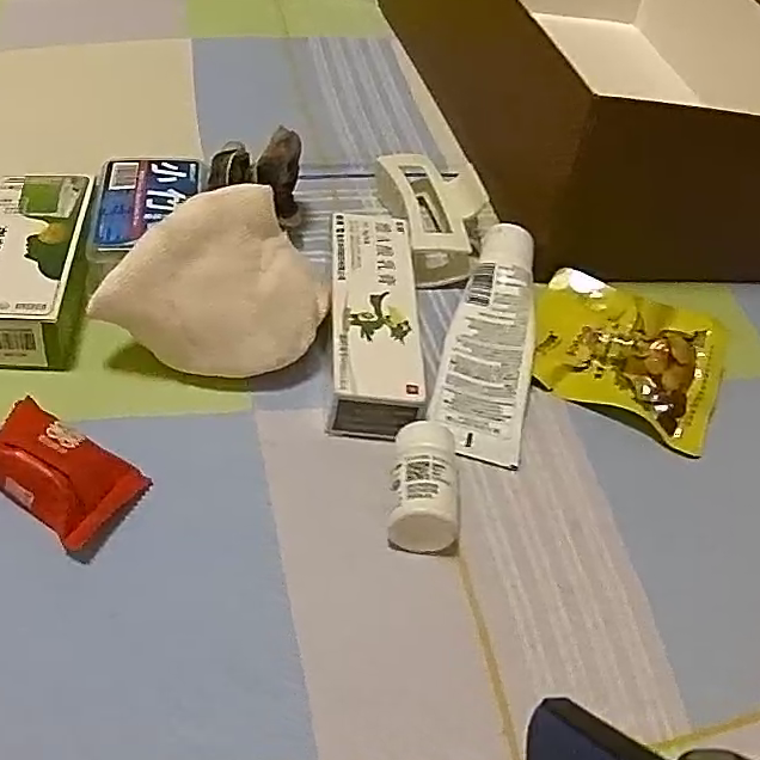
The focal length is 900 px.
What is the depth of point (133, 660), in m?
0.317
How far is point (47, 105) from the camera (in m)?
0.514
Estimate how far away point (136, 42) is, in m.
0.567
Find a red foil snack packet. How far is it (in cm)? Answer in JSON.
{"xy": [56, 472], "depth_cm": 33.6}
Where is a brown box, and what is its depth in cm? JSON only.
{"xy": [633, 105], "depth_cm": 36.0}
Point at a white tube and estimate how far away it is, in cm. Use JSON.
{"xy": [482, 386], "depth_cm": 39.5}
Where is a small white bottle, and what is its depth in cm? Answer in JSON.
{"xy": [422, 521], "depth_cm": 33.7}
